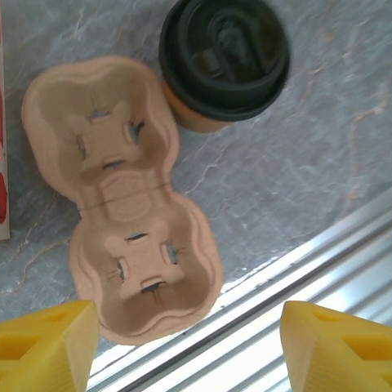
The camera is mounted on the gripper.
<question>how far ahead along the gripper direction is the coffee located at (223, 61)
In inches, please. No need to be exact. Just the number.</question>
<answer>6</answer>
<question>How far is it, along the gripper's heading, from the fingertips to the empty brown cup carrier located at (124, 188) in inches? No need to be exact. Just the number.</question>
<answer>6</answer>
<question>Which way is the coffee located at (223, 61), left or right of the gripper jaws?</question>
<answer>right</answer>
